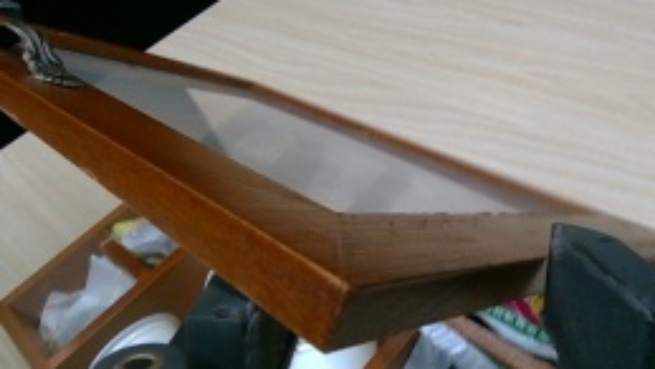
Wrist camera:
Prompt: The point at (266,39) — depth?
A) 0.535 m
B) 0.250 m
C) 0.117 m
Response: A) 0.535 m

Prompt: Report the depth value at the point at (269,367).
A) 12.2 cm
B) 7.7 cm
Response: B) 7.7 cm

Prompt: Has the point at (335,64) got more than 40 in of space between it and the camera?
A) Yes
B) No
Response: B) No

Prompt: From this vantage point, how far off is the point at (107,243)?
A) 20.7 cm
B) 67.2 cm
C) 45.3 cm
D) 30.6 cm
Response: D) 30.6 cm

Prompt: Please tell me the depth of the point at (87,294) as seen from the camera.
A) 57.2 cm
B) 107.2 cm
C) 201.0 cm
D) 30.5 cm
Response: D) 30.5 cm

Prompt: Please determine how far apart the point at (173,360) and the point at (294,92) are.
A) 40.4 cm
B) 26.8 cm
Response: A) 40.4 cm

